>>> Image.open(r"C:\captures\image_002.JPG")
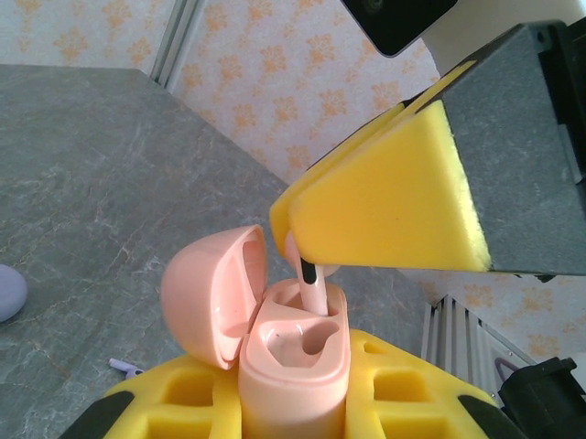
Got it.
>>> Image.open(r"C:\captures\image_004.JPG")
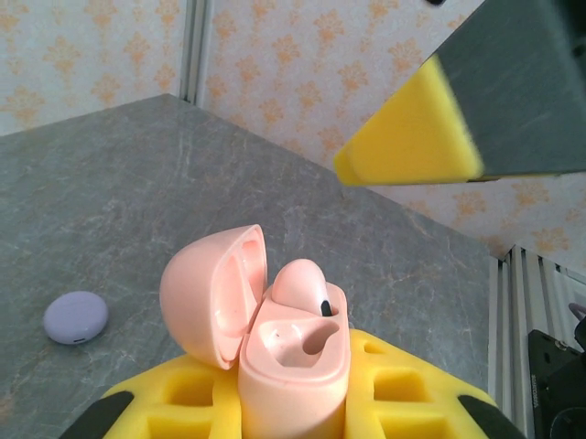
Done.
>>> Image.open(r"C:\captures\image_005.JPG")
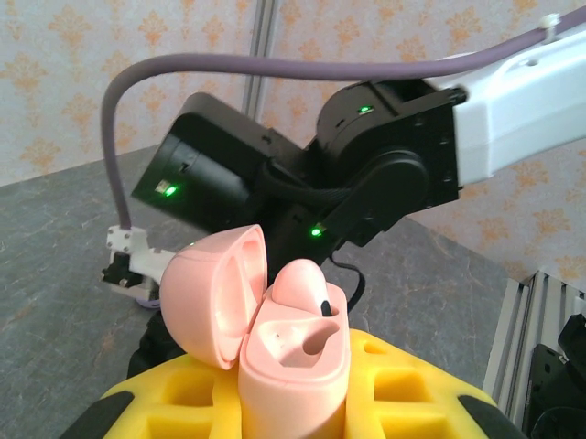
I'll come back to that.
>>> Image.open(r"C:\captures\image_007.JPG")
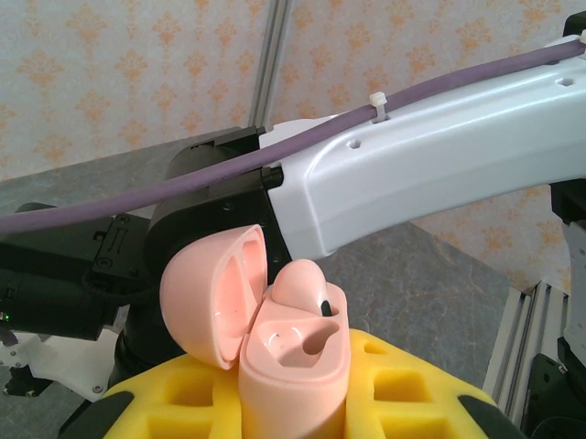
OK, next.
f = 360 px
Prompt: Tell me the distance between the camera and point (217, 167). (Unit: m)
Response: 0.153 m

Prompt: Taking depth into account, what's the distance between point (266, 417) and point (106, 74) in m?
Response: 0.676 m

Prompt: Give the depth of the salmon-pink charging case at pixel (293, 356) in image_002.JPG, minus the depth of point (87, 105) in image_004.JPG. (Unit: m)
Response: -0.542 m

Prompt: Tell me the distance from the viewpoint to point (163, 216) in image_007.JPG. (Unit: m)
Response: 0.152 m

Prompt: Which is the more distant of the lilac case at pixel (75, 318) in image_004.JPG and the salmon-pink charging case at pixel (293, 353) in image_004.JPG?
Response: the lilac case

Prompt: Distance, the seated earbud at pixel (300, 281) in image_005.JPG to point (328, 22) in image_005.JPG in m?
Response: 0.785 m

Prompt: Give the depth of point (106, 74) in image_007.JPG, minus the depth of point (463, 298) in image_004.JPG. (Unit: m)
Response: 0.107 m

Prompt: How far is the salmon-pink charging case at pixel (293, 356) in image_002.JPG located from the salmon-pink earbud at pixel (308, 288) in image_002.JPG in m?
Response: 0.016 m

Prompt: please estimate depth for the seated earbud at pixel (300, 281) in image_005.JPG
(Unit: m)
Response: 0.082 m

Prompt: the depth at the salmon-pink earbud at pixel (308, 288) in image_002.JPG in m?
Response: 0.083 m

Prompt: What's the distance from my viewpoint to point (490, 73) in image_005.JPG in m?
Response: 0.171 m

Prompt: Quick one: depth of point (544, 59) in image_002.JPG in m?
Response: 0.079 m

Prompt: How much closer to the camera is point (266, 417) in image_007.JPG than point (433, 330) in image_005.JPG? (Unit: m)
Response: 0.438 m

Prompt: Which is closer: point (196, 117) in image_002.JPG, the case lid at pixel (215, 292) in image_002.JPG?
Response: the case lid at pixel (215, 292) in image_002.JPG

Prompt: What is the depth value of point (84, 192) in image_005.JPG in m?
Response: 0.576 m

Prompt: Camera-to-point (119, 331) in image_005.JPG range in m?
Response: 0.394 m

